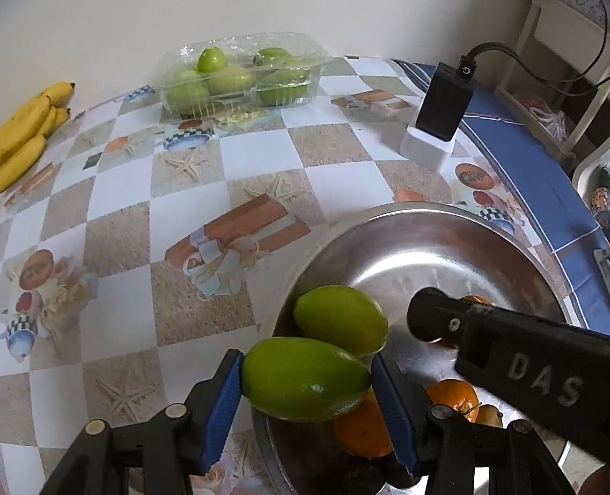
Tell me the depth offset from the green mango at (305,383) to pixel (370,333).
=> Approx. 0.042 m.
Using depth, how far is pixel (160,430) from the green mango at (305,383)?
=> Approx. 0.056 m.
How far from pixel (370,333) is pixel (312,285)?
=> Approx. 0.043 m.
